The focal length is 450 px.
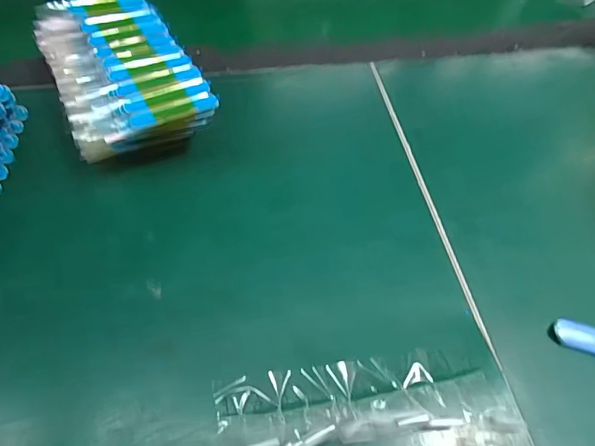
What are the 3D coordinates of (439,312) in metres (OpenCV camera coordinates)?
(0.086, 0.055, 0.291)

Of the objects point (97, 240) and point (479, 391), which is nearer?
point (479, 391)

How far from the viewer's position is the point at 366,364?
0.27m

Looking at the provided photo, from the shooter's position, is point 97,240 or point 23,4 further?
point 23,4

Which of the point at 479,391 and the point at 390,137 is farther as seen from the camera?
the point at 390,137

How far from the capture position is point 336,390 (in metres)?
0.26

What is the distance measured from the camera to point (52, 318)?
0.27 metres

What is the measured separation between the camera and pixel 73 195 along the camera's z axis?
31.8 cm

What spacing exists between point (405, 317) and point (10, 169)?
303 mm

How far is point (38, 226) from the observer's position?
0.30m

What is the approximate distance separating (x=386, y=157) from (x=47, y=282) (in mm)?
267

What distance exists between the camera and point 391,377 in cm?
26.4

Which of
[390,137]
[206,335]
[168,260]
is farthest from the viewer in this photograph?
[390,137]

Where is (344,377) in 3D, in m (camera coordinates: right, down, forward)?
(0.025, 0.088, 0.261)

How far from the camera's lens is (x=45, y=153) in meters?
0.33

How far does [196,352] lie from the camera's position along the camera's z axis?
0.26 metres

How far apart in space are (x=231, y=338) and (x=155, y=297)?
0.06 metres

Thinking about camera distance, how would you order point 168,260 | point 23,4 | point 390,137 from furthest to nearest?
point 23,4, point 390,137, point 168,260

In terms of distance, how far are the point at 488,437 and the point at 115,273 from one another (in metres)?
0.24

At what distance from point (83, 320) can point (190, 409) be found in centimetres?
9.1

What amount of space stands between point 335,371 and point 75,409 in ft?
0.49

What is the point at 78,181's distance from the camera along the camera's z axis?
0.32 metres

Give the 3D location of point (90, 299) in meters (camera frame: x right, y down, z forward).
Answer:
(-0.137, 0.051, 0.280)
